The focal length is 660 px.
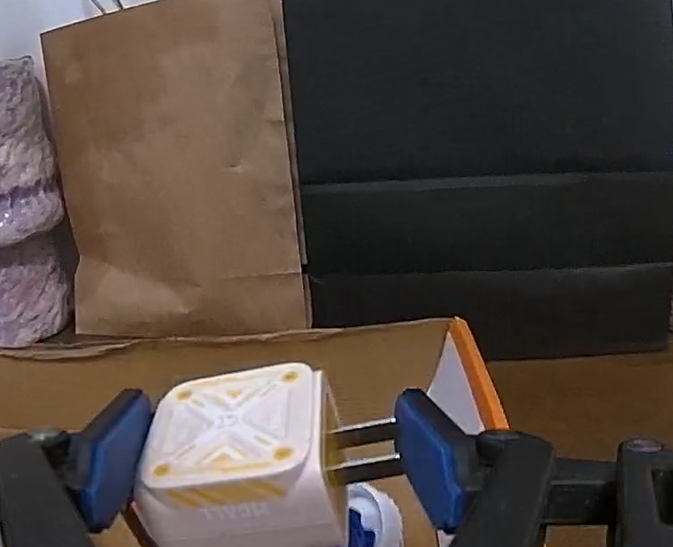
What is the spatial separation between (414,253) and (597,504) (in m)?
0.345

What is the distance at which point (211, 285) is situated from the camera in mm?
499

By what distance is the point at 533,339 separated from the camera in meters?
0.437

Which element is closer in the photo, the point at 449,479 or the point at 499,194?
the point at 449,479

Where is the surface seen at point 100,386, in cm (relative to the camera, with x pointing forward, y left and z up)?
(37.6, 14.1, -6.9)

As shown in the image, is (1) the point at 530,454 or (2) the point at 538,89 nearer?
(1) the point at 530,454

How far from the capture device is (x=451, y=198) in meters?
0.417

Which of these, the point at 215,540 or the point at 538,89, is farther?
the point at 538,89

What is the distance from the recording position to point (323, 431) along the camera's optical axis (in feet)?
0.413

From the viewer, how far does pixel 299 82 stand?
408 millimetres

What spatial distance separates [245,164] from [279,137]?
0.032 m

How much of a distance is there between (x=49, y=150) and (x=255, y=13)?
0.696ft

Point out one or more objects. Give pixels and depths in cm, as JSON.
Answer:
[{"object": "brown wooden tabletop", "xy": [671, 405], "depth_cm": 36.4}]

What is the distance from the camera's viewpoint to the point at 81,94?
0.493 meters

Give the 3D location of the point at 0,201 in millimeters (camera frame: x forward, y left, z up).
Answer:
(470, 265, 56)

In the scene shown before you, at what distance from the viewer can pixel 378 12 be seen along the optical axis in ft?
1.267

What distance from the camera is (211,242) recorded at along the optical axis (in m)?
0.492

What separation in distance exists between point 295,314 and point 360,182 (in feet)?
0.414
